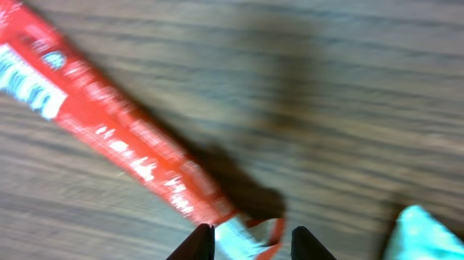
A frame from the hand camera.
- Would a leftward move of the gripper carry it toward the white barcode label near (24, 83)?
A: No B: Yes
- B: Yes
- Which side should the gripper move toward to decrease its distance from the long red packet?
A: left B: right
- A: left
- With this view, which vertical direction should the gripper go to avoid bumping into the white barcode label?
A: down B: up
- A: down
